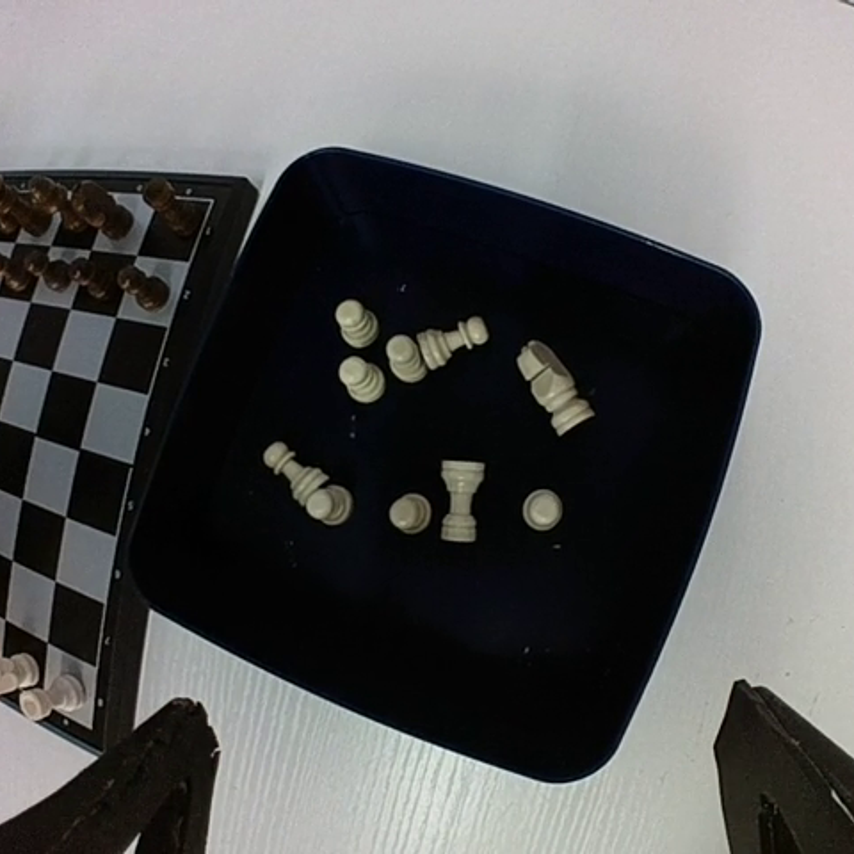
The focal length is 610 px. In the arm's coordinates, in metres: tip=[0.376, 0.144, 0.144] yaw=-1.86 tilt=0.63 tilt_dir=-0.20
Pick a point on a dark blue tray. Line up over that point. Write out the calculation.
Dark blue tray: pixel (507, 648)
Where the gripper would land: (491, 618)
Error right in the image: about 0.007 m
Error up in the image: about -0.013 m
Image right, in the arm's axes = (cos(yaw), sin(yaw)) = (cos(-1.86), sin(-1.86)) = (-0.285, -0.958)
Image up, in the arm's axes = (-sin(yaw), cos(yaw)) = (0.958, -0.285)
Move = error right * image right + error up * image up = 0.007 * (-0.285, -0.958) + (-0.013) * (0.958, -0.285) = (-0.014, -0.003) m
New position = tip + move = (0.376, 0.144) + (-0.014, -0.003) = (0.362, 0.141) m
Distance to move = sqrt((-0.014)^2 + (-0.003)^2) = 0.014 m
Already lined up (within 0.02 m)? 0.014 < 0.02, so yes
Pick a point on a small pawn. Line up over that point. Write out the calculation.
Small pawn: pixel (362, 378)
Where the gripper would land: (491, 618)
Error right in the image: about -0.045 m
Error up in the image: about 0.093 m
Image right, in the arm's axes = (cos(yaw), sin(yaw)) = (cos(-1.86), sin(-1.86)) = (-0.285, -0.958)
Image up, in the arm's axes = (-sin(yaw), cos(yaw)) = (0.958, -0.285)
Move = error right * image right + error up * image up = -0.045 * (-0.285, -0.958) + 0.093 * (0.958, -0.285) = (0.102, 0.017) m
New position = tip + move = (0.376, 0.144) + (0.102, 0.017) = (0.478, 0.161) m
Distance to move = sqrt(0.102^2 + 0.017^2) = 0.103 m
Already lined up (within 0.02 m)? 0.103 >= 0.02, so no
